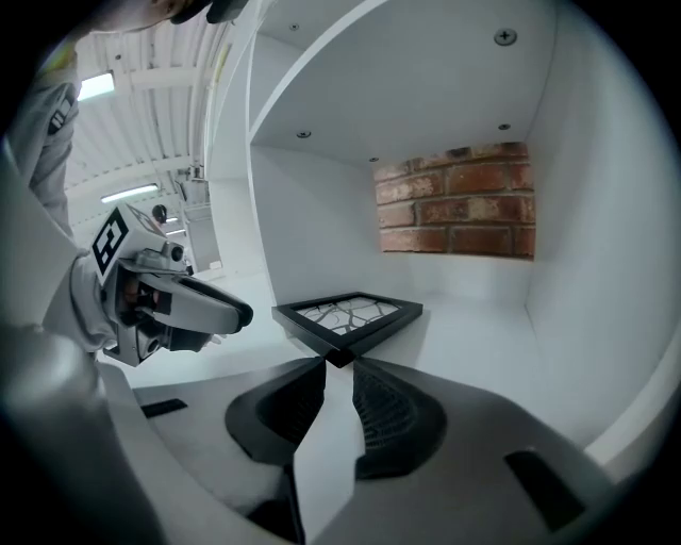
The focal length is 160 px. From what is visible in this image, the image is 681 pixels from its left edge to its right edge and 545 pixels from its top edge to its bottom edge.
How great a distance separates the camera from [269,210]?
0.156 meters

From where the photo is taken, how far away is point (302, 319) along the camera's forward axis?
0.472 ft

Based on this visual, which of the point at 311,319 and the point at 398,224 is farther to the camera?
the point at 398,224

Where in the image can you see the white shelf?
(479, 330)

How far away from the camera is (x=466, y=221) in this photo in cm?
25.5

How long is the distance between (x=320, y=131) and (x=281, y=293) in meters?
0.182

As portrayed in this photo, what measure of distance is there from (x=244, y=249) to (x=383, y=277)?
721mm

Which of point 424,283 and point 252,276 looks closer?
point 424,283

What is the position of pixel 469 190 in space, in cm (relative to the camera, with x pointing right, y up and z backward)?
(24.0, 16.0, -23.2)

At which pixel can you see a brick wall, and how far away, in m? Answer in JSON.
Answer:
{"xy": [453, 202], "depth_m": 0.261}

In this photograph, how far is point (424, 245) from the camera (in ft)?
1.080

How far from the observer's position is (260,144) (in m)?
0.132

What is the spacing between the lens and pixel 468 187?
232mm

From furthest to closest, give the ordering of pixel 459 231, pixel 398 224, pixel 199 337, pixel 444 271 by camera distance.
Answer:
pixel 398 224 → pixel 459 231 → pixel 444 271 → pixel 199 337

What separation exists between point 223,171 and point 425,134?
790 mm

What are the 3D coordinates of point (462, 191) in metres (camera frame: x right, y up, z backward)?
(0.230, 0.161, -0.243)

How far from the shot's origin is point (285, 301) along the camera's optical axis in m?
0.180

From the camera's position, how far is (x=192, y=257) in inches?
87.07

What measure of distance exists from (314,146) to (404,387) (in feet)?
0.780
